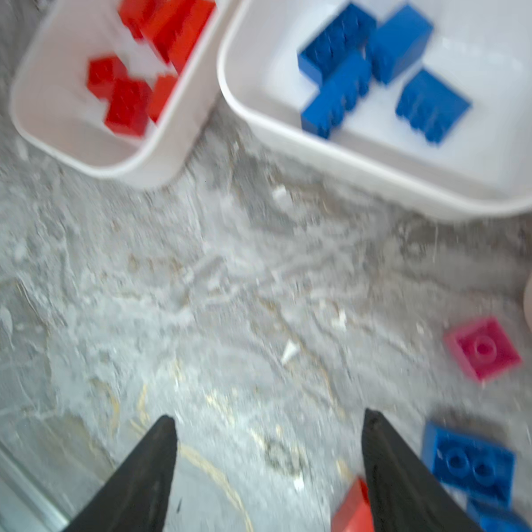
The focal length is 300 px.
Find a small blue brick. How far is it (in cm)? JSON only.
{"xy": [398, 41], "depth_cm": 23.3}
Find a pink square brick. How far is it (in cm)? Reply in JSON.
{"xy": [478, 342], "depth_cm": 20.5}
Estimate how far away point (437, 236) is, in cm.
24.0
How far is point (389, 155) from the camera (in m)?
0.253
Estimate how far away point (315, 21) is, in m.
0.281
